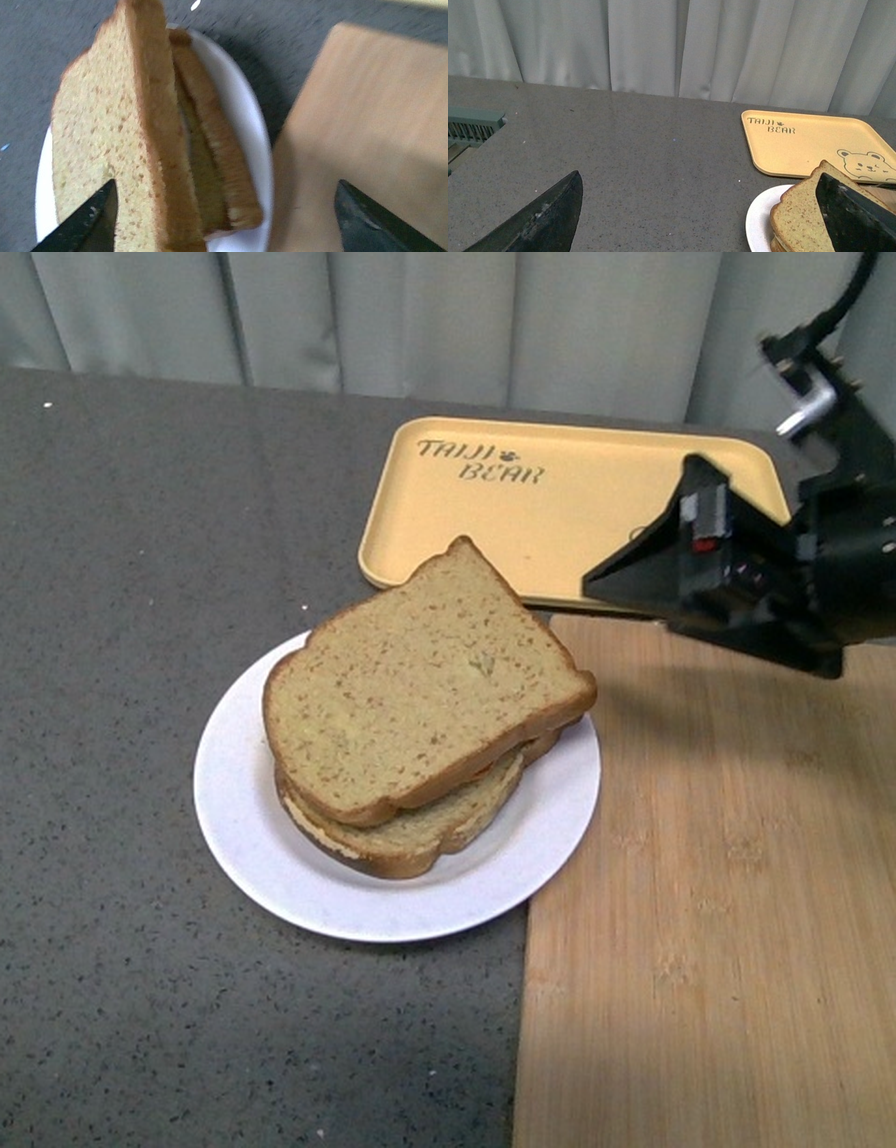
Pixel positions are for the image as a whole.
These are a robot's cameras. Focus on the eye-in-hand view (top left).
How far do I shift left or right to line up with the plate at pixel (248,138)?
Right: 1.7 cm
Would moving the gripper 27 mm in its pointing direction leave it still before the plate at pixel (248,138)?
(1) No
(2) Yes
2
